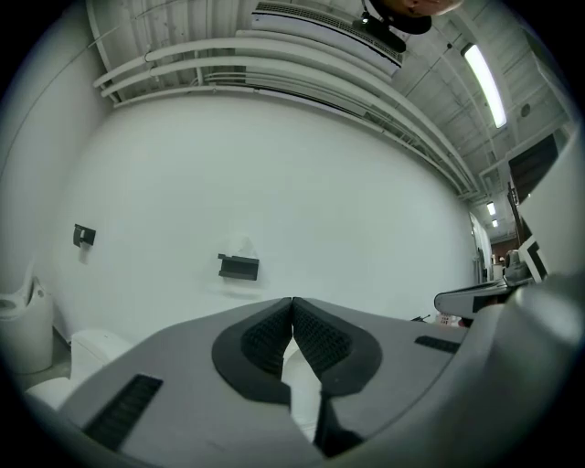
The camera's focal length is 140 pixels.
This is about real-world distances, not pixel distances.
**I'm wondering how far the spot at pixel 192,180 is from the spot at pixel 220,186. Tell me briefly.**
Just about 18.0cm.

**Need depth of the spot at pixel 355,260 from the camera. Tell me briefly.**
Around 75.3cm.

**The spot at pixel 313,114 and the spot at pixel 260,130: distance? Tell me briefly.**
They're about 60.5cm apart.

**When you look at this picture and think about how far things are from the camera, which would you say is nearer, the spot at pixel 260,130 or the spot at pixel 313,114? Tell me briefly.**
The spot at pixel 260,130 is nearer.

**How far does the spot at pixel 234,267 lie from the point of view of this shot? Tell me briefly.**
59.4cm or so.

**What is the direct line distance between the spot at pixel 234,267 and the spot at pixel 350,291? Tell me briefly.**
I get 62.2cm.

